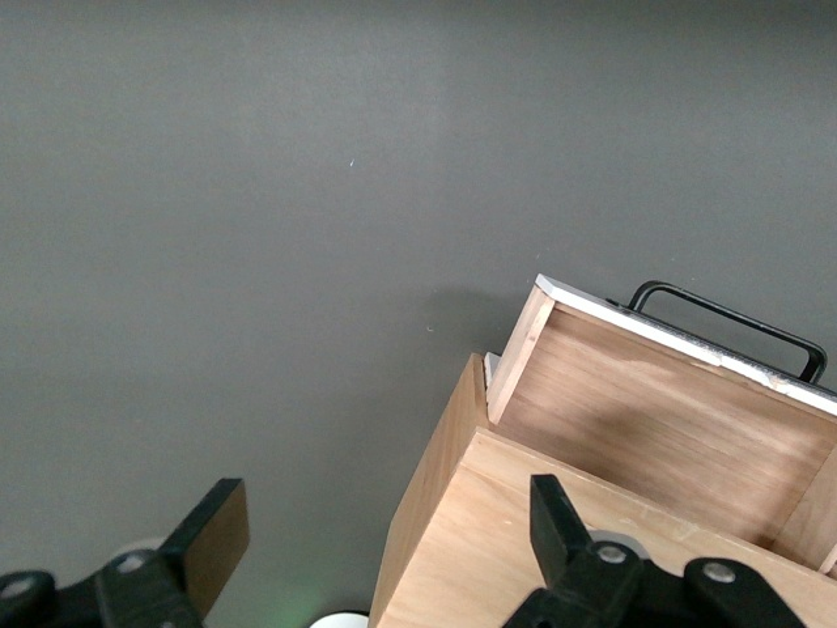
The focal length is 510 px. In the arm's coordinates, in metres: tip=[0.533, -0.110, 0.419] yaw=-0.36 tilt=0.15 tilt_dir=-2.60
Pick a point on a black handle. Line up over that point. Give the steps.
Black handle: at (818, 359)
Going straight down, the gripper lands at: (448, 297)
Offset right in the image ≈ 0.311 m
Offset up in the image ≈ -0.028 m
Image right, in the arm's axes = (cos(yaw), sin(yaw)) = (cos(-0.36), sin(-0.36)) = (0.936, -0.352)
Image up, in the arm's axes = (-sin(yaw), cos(yaw)) = (0.352, 0.936)
Move = offset right × image right + offset up × image up = 0.311 × (0.936, -0.352) + (-0.028) × (0.352, 0.936) = (0.281, -0.136) m
Target = tip + move = (0.533, -0.110) + (0.281, -0.136) = (0.814, -0.246) m
Length of the move = √(0.281² + (-0.136)²) = 0.312 m
Already lined up (within 0.02 m)? 0.312 ≥ 0.02, so no
